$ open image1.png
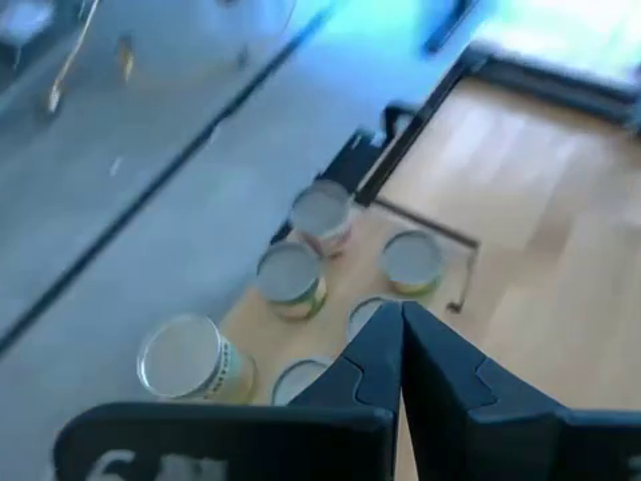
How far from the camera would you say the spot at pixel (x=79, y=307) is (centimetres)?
175
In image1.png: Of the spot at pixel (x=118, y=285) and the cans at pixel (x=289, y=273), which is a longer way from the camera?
spot at pixel (x=118, y=285)
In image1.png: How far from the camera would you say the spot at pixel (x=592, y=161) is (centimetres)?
66
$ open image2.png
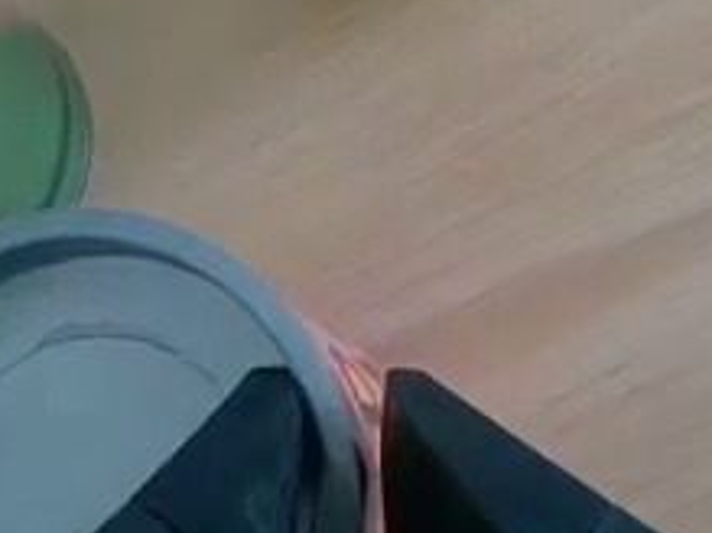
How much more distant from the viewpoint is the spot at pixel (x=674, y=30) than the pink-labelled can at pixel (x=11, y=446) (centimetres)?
7
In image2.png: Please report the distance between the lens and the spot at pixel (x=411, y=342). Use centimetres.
18
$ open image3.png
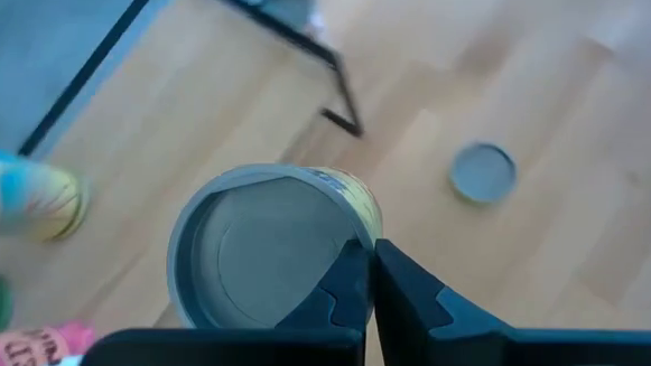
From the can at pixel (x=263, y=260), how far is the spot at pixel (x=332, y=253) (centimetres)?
2
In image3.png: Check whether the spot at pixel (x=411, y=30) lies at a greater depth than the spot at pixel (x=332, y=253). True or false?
True.
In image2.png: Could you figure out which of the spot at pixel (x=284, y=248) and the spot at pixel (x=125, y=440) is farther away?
spot at pixel (x=284, y=248)
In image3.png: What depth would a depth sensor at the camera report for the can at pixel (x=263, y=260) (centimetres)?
12
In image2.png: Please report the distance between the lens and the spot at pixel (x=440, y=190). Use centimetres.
19
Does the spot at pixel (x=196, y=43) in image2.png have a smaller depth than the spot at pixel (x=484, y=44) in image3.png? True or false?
True.
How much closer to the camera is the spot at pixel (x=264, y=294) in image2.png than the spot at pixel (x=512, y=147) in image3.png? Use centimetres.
30
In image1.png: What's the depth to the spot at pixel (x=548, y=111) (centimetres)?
73
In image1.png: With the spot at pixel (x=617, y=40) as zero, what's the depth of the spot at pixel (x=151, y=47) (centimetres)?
185
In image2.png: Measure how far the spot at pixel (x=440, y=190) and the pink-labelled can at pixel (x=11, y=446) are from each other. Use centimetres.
10
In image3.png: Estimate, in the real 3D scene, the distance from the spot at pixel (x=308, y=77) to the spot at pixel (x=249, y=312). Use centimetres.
23
